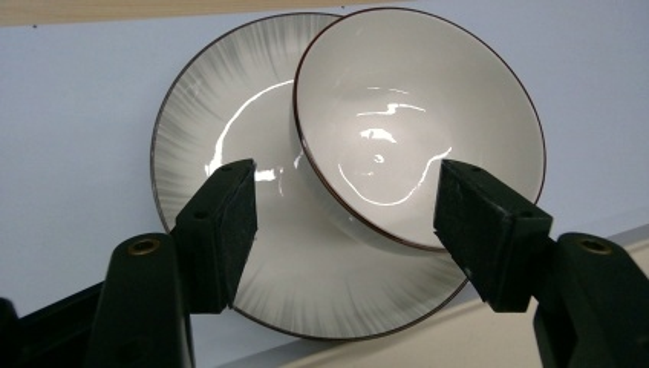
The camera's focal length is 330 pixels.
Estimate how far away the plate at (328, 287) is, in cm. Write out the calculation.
Actual span ~ 16.6 cm
Edges: (213, 43), (357, 338)
Span in the image = sqrt((357 - 213)**2 + (338 - 43)**2) = 328 px
Depth = focal length * actual span / span in the image = 330 * 16.6 / 328 = 16.7 cm
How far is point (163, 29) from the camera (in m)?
0.21
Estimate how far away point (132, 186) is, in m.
0.18
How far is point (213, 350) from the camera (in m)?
0.16
